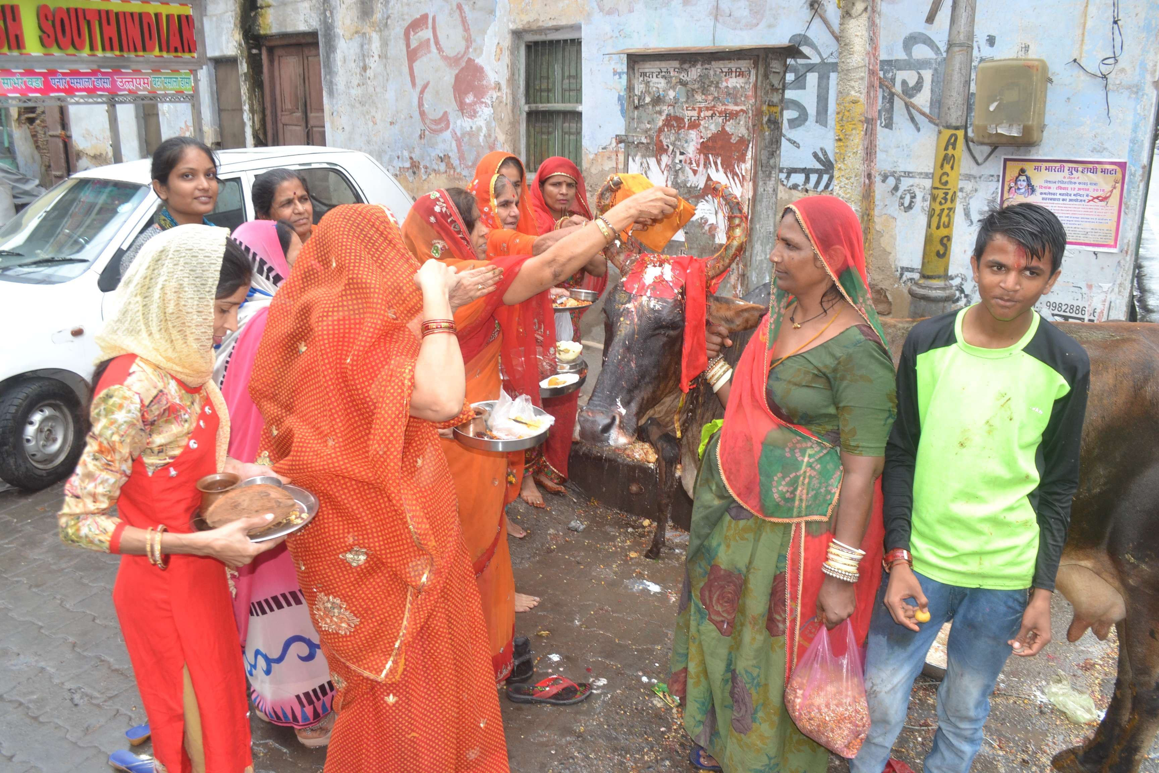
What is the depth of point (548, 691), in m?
3.42
